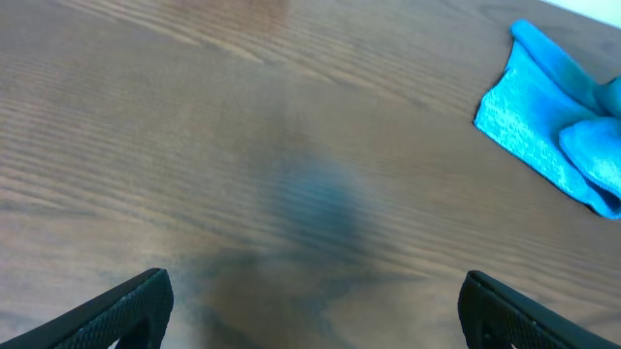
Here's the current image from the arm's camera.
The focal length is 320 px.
With respect to the gripper tips, the lateral displacement of the blue cloth at (548, 115) is 29.0 centimeters to the right.
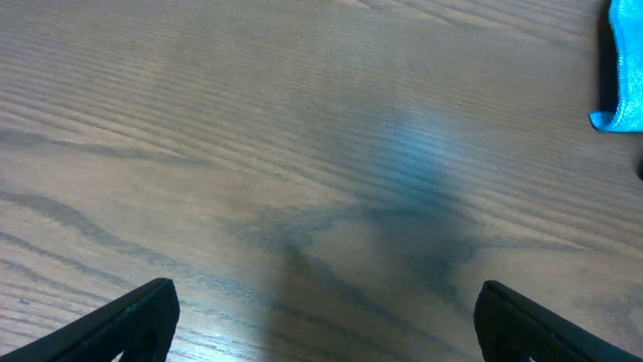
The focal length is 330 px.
With respect to the gripper tips, the lateral displacement of the blue cloth at (624, 121) is 21.7 centimeters to the right.
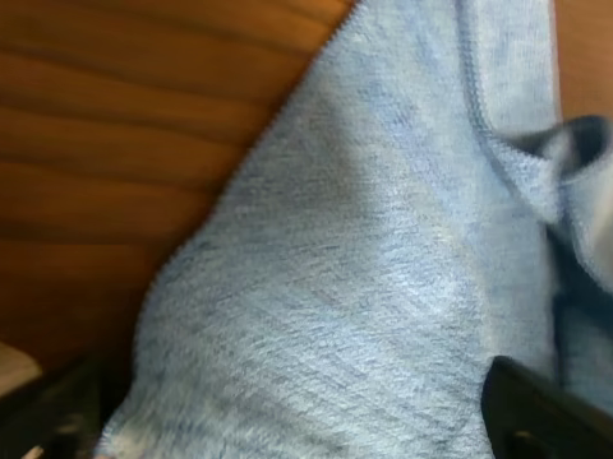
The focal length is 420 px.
With respect to the gripper tips, the lateral displacement of the blue cloth at (419, 244) is 4.8 centimeters to the right.
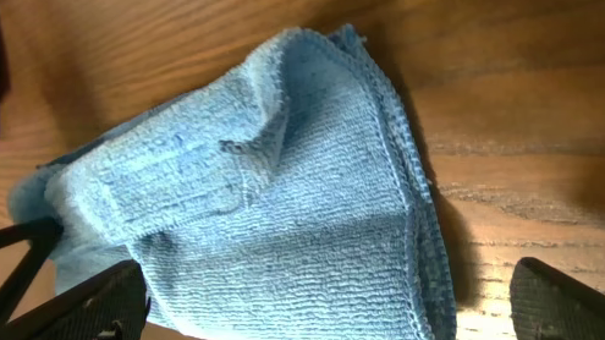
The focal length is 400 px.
With respect to the gripper tips, the lateral displacement of the blue cloth at (254, 188) is 2.8 centimeters to the left.
